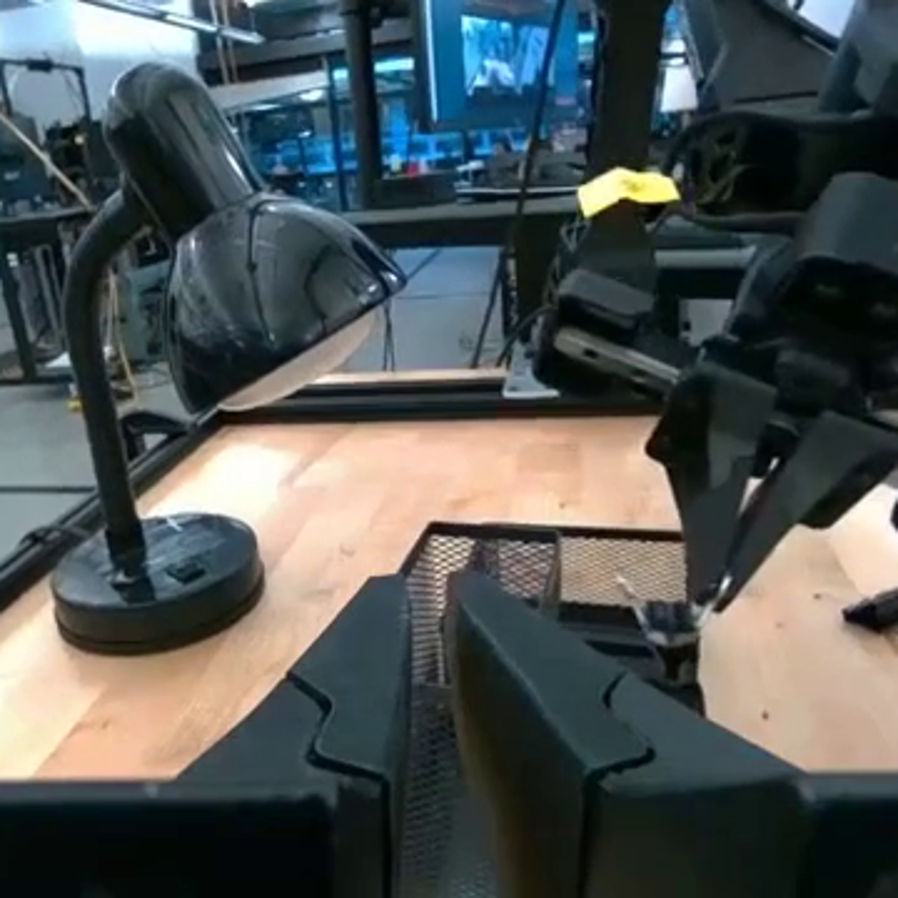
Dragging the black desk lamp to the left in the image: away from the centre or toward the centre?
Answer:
away from the centre
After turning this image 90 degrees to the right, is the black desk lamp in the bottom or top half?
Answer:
top
